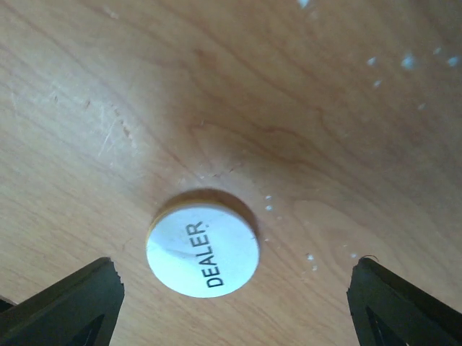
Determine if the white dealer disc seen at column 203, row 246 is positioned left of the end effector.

yes

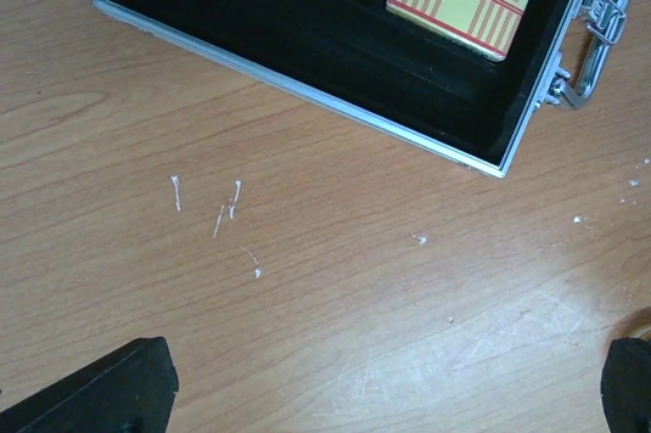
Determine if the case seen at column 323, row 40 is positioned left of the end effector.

yes

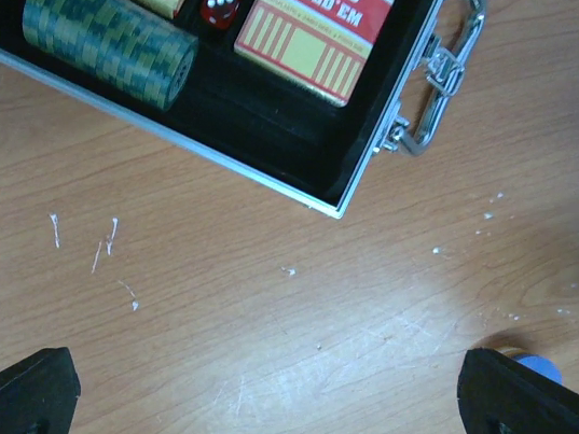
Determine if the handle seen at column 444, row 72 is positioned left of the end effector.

no

